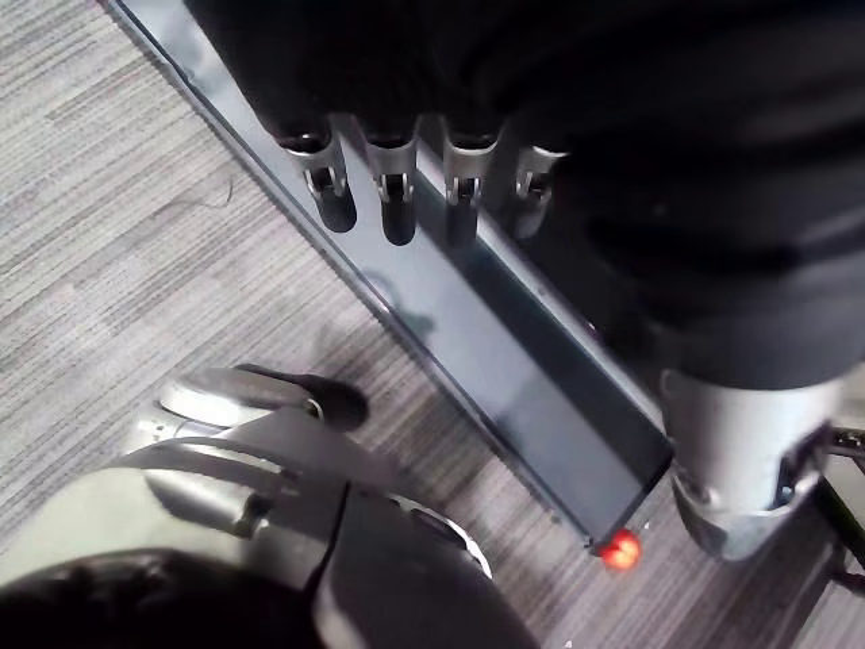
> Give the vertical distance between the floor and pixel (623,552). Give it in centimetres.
Its height is 6.4cm.
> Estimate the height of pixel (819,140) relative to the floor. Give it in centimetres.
It's 53.9cm up.
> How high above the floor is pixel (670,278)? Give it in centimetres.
Its height is 51.6cm.
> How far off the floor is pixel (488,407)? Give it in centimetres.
It's 13.8cm up.
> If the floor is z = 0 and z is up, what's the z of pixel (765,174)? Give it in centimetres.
It's 53.5cm up.
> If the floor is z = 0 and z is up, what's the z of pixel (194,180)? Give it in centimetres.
It's 0.0cm up.
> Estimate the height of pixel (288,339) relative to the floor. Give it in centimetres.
Its height is 0.0cm.
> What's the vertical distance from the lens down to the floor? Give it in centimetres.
It's 57.5cm up.
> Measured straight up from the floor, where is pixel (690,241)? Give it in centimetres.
Its height is 52.2cm.
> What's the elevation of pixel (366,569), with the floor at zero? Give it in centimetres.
It's 44.2cm up.
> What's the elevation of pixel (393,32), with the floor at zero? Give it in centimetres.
Its height is 51.8cm.
